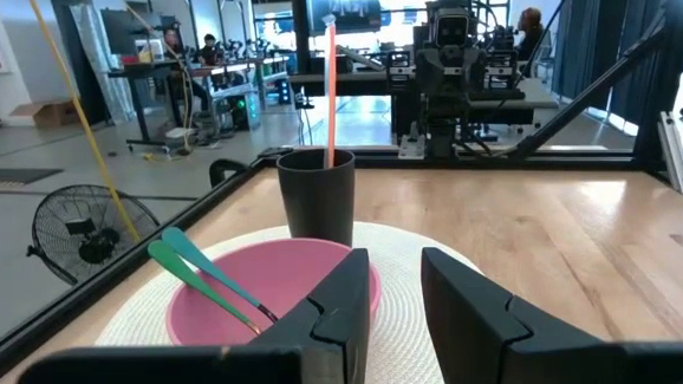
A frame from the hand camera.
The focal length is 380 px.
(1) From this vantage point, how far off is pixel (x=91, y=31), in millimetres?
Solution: 5054
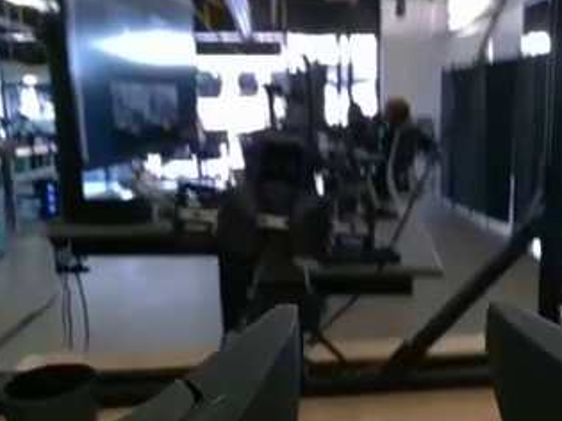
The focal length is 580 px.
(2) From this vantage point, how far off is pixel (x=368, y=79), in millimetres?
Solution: 4987
